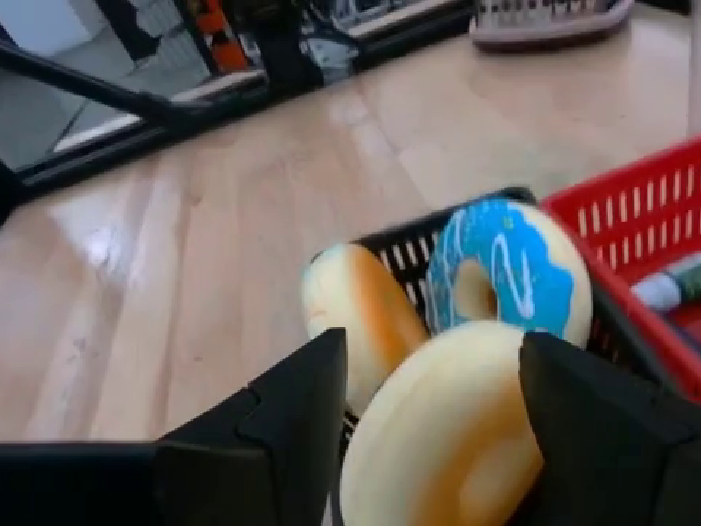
Input: Tell me how much farther the gripper must advance to line up with the bun. Use metres. Roughly is fine.
Output: 0.06 m
Input: Give me the depth of the blue-iced doughnut seen at column 504, row 285. Use metres. Roughly is fine.
Output: 0.18 m
Input: Which one, up or down in the camera frame, makes the tool point straight at the pale doughnut seen at column 437, row 421?
Output: Down
